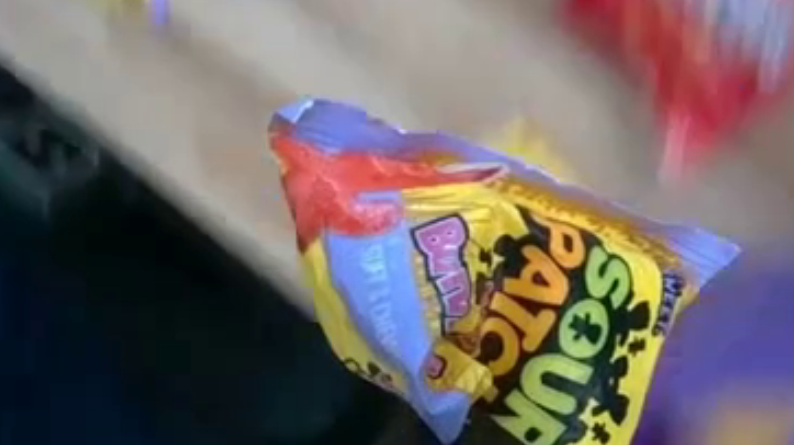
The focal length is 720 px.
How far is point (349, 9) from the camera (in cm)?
29.6
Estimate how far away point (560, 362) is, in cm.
10.4
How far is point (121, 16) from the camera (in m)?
0.356
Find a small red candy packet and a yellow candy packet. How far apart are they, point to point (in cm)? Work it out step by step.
Small red candy packet: pixel (724, 3), depth ≈ 22.1 cm
Yellow candy packet: pixel (505, 290), depth ≈ 10.4 cm
Difference across the image ≈ 12.9 cm
Depth difference = 22.1 - 10.4 = 11.7 cm
Distance = sqrt(difference across the image^2 + depth difference^2) = sqrt(12.9^2 + 11.7^2) = 17.4 cm
